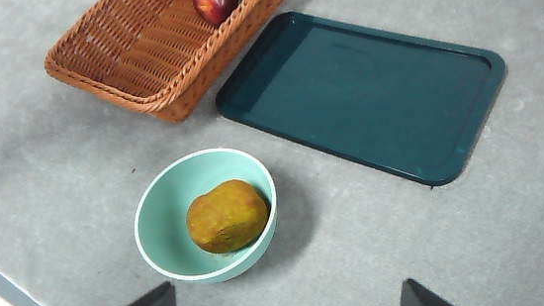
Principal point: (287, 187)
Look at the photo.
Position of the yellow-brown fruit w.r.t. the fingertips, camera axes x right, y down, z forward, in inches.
(-2.0, -0.3, 9.5)
